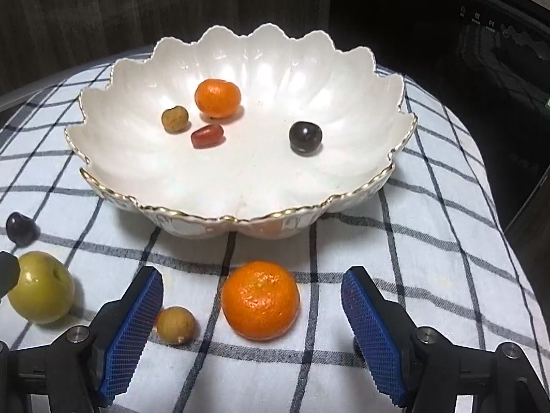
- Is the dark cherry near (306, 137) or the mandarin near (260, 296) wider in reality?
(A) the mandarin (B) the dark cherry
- A
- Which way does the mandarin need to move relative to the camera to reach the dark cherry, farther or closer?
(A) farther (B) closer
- A
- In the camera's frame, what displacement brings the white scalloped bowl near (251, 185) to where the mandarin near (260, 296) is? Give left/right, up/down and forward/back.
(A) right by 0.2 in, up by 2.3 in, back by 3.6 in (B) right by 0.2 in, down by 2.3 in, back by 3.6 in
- B
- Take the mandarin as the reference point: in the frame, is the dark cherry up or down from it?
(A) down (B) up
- B
